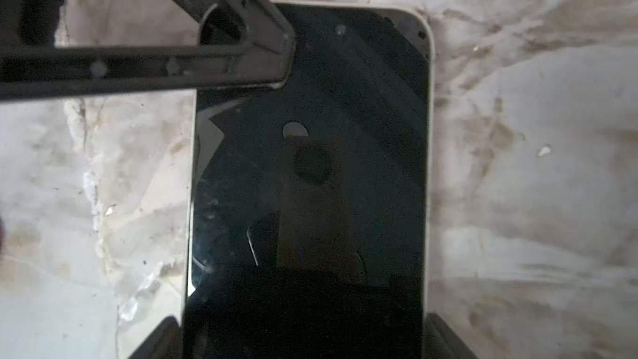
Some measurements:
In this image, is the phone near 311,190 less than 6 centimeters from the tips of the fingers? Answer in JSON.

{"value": true}

